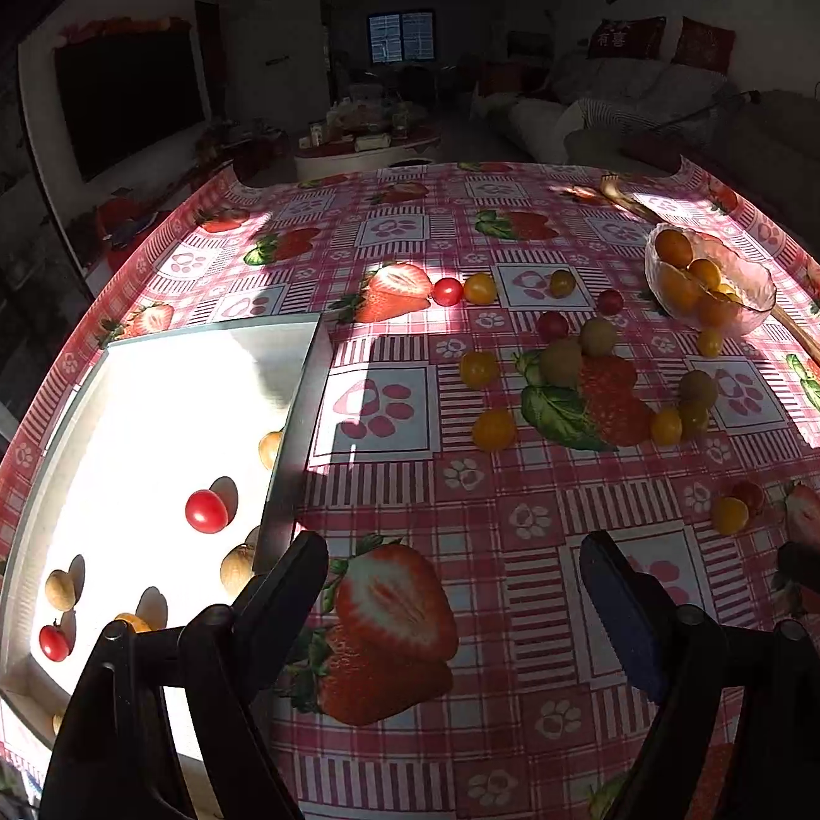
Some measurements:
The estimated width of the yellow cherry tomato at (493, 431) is 2.2cm.
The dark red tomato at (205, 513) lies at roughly 16.0cm from the camera.
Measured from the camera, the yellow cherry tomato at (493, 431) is 19.2cm away.
